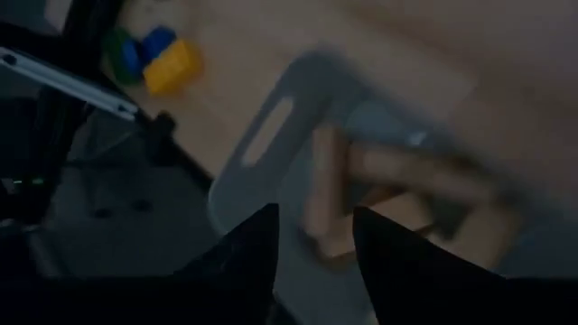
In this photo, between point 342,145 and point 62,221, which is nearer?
point 342,145

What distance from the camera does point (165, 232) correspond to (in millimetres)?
1358

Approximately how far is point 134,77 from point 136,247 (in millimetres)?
1359

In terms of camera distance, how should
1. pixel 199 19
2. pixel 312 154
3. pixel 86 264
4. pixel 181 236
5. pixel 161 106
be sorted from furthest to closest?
pixel 86 264
pixel 181 236
pixel 161 106
pixel 199 19
pixel 312 154

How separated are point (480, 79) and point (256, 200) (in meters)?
0.19

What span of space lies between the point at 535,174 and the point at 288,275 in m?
0.18

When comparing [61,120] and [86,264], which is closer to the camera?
[61,120]

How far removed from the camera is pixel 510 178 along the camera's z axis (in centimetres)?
19.5

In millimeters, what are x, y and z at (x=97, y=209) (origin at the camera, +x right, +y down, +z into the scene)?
(-1076, 254, 1609)

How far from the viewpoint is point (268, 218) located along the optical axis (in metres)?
0.09

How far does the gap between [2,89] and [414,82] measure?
0.54 meters

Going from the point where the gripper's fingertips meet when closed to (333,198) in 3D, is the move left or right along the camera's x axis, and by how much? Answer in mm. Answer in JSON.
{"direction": "right", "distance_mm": 21}

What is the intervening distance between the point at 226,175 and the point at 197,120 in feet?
0.46

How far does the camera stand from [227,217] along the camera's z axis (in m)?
0.21

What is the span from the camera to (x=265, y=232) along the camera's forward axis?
0.09 meters

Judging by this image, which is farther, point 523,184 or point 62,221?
point 62,221

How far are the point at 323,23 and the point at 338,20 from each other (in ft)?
0.04

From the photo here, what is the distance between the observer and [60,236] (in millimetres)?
1795

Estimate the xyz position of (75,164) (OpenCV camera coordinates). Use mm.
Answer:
(-1232, 4, 1656)

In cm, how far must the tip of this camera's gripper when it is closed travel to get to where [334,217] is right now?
11.4

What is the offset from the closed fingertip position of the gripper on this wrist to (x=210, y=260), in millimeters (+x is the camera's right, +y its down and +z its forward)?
(-28, 3, -45)

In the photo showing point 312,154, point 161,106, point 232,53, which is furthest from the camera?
point 161,106

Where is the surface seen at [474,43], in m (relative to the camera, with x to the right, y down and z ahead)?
(0.129, -0.085, 0.205)

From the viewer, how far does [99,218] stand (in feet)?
5.24

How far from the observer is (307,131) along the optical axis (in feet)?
0.80

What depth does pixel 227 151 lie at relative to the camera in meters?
0.31

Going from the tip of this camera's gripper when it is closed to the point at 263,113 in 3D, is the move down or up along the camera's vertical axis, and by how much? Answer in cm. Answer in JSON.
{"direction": "up", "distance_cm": 5.2}
